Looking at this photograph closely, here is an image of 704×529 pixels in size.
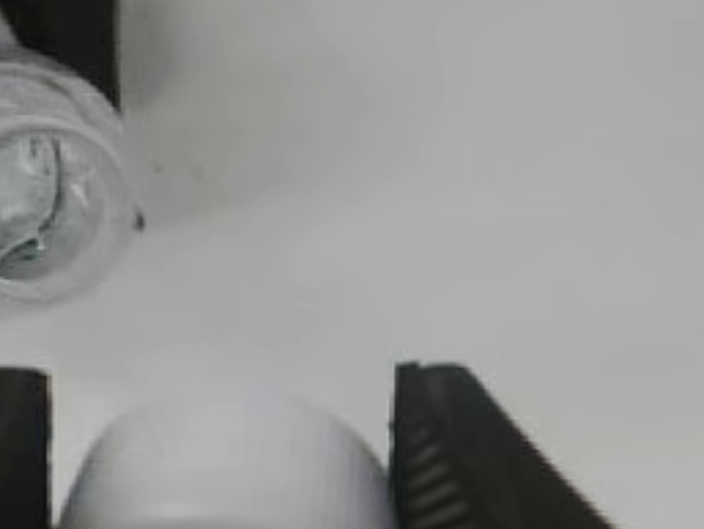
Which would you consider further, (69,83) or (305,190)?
(305,190)

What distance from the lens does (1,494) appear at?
3.79 inches

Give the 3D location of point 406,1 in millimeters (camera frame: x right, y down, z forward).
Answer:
(16, -78, 397)

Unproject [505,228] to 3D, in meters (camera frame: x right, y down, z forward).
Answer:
(0.046, -0.011, 0.412)

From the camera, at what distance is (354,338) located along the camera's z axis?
401 mm

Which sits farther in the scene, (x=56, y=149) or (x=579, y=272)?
(x=579, y=272)

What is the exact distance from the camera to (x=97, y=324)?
1.237 ft

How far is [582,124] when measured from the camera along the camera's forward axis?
0.417 m

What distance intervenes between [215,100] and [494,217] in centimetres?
9.3

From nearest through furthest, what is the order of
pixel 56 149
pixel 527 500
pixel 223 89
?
pixel 527 500, pixel 56 149, pixel 223 89

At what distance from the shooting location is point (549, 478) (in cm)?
9.9

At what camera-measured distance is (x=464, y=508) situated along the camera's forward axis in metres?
0.095

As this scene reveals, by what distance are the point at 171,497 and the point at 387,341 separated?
1.004 ft

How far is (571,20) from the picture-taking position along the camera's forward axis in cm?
41.3

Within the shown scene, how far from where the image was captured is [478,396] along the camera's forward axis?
0.112 m

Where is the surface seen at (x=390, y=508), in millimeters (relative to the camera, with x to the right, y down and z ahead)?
(3, 20, 115)

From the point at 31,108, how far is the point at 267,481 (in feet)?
0.552

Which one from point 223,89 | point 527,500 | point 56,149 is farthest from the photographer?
point 223,89

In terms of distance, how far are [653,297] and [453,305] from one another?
0.065 metres

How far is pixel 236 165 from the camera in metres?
0.386

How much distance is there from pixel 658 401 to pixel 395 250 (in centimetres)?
9.8

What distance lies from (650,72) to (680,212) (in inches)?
1.75

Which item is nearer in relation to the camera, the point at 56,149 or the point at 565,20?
the point at 56,149
